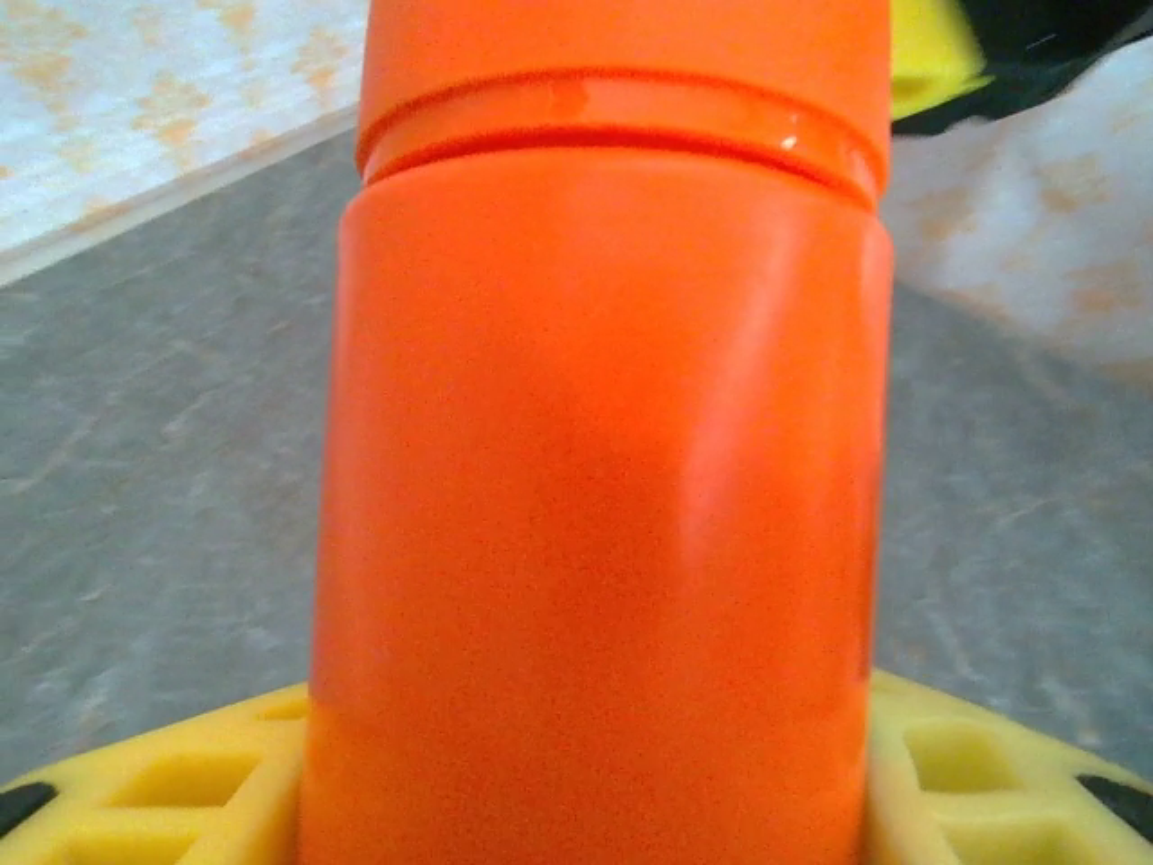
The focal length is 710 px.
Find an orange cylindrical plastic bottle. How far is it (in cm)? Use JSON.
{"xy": [595, 602], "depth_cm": 5.1}
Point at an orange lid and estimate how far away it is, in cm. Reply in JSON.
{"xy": [753, 76], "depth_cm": 5.2}
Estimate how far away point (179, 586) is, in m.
0.314
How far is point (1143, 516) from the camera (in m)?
0.465
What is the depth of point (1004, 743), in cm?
6.5
